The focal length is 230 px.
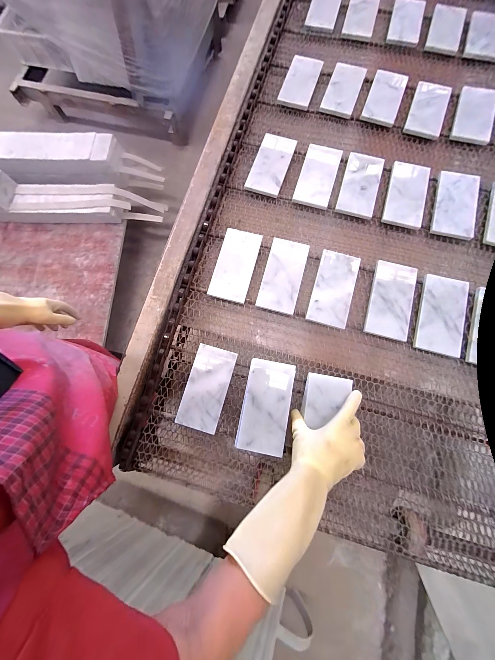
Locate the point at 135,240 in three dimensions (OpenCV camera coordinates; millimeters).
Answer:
(-691, -555, 1425)

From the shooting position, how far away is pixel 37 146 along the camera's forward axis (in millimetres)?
1107

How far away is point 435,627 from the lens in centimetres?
114.7

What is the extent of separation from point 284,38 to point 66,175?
114.0 centimetres

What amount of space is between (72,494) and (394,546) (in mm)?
538

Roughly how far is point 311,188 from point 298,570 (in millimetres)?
1730

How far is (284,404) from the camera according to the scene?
1.320 ft

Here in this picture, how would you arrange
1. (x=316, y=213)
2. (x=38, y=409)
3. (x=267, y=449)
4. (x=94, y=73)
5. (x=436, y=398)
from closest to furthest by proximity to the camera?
(x=38, y=409), (x=267, y=449), (x=436, y=398), (x=316, y=213), (x=94, y=73)

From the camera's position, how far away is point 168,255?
0.503 m

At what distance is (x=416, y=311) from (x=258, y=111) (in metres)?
0.624

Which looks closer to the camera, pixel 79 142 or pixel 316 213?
pixel 316 213

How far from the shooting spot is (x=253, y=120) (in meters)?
0.579

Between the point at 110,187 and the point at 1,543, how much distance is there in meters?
1.407

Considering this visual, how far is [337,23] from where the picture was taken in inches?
26.24

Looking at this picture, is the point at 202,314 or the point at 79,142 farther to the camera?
the point at 79,142

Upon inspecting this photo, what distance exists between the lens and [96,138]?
110.5cm

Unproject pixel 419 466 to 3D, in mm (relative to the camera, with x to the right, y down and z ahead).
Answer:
(315, 249, 421)

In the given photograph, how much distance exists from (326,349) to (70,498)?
43.7 centimetres

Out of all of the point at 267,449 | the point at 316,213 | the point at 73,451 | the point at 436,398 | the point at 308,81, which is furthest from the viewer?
the point at 308,81

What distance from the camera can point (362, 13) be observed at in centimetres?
66.7

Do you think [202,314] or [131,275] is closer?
[202,314]

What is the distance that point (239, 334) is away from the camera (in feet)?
1.590

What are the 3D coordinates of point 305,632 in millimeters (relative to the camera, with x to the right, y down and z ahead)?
(249, 1308, 996)
